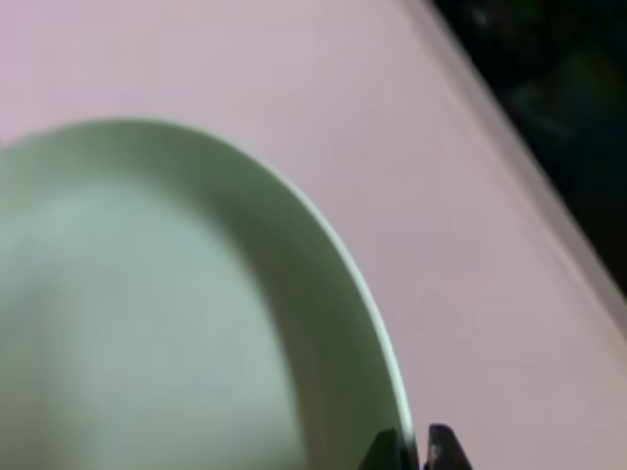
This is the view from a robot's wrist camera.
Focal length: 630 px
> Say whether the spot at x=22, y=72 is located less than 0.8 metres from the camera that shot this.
Yes.
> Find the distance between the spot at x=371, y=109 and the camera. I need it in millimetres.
About 515 millimetres.
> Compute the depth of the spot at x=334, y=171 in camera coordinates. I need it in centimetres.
About 53.6 centimetres.
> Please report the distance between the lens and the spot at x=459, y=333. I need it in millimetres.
About 549 millimetres.
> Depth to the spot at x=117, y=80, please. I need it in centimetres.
About 56.0 centimetres.
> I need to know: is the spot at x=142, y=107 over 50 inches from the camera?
No.
